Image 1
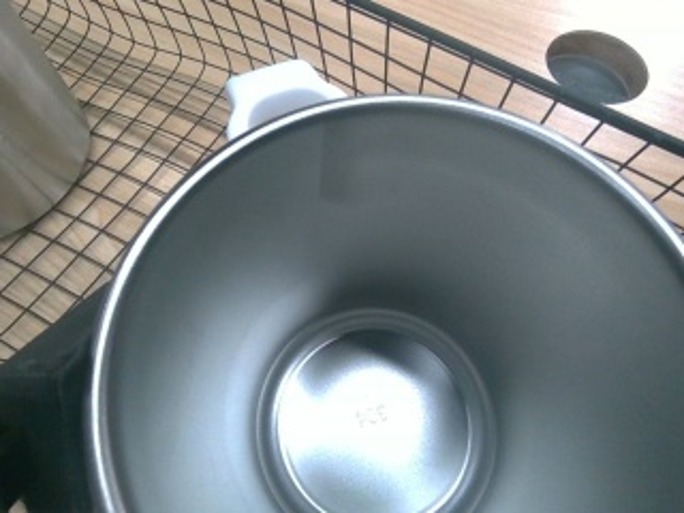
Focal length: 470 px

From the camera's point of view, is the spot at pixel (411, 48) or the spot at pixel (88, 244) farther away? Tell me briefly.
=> Probably the spot at pixel (411, 48).
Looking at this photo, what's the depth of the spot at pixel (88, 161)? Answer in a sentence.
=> Its depth is about 19.9 cm.
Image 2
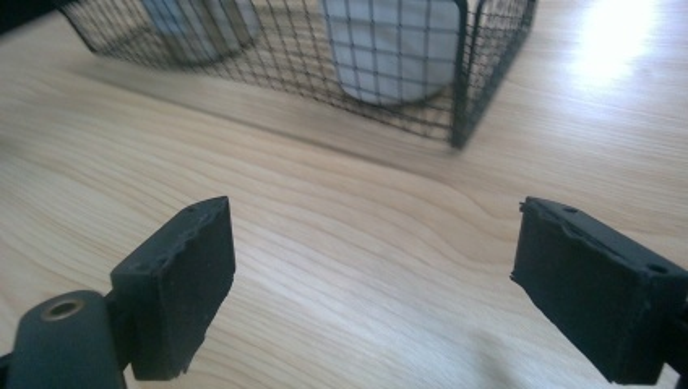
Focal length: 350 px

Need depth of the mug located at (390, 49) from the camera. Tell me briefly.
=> Approximately 19.1 cm.
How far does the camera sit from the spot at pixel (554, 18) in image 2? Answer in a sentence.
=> The spot at pixel (554, 18) in image 2 sits about 26.4 cm away.
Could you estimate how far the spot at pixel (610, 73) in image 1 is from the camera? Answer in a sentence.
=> The depth is 24.2 cm.
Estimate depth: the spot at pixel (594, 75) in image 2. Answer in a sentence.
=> That's 21.3 cm.
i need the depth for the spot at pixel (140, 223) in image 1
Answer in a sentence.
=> Its depth is about 18.7 cm.
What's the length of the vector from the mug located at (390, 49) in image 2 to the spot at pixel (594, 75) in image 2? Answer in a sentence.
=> It's about 12.9 cm.
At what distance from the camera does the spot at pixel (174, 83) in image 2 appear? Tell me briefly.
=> Approximately 29.4 cm.
